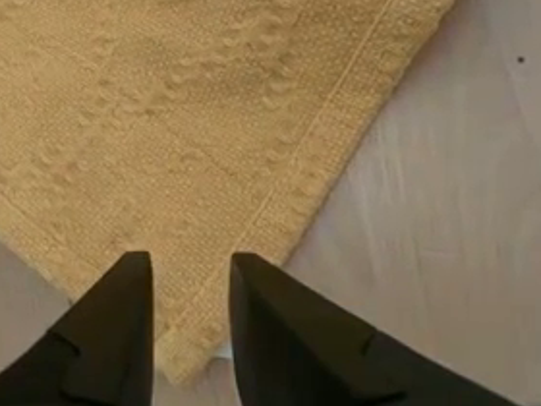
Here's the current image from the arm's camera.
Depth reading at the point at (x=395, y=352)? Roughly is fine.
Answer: 3 inches
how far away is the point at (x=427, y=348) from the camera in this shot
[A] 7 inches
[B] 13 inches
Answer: [A] 7 inches
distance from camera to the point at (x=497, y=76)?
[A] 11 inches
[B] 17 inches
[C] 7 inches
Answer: [C] 7 inches
